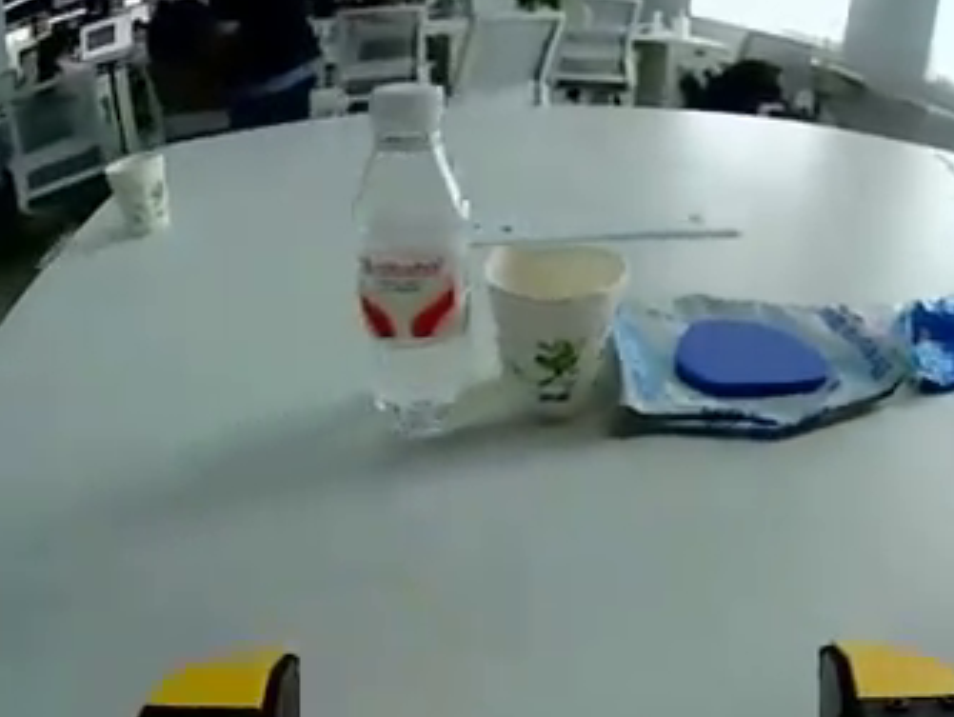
Exchanging the paper cup at (561, 324) with the red-and-white label at (409, 289), does the red-and-white label at (409, 289) travel toward the image's left or right side?
right
Camera's view: is leftward or rightward the way to push the paper cup at (561, 324) so it ends up touching the red-and-white label at (409, 289)?
leftward
